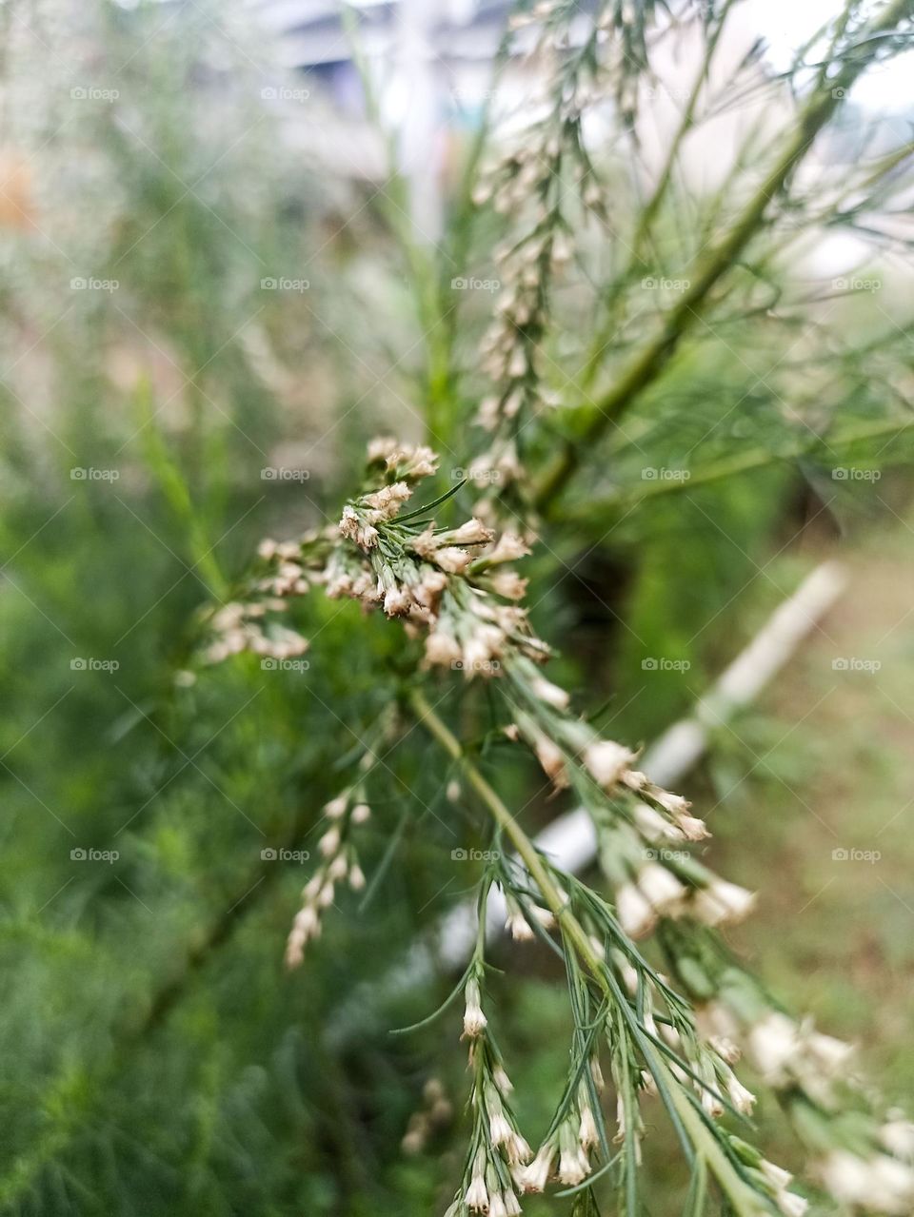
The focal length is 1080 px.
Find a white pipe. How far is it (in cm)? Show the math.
Pixel: (655, 762)
Edges: (341, 1021), (844, 579)
Span in the image = √((844 − 341)² + (1021 − 579)²) = 670 px
Real span ≈ 38.0 cm
Distance = focal length × real span / span in the image = 1080 × 38.0 / 670 = 61.3 cm
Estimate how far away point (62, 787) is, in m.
0.511
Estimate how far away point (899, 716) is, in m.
0.654
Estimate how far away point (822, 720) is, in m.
0.661
